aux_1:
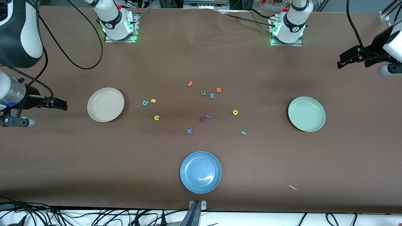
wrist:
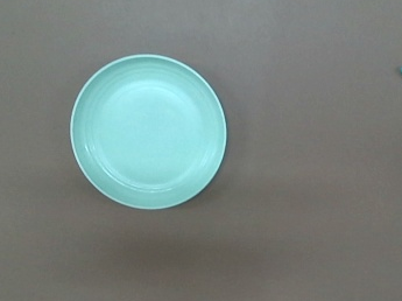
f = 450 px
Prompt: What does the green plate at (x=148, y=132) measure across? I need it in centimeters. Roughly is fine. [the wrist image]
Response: approximately 20 centimeters

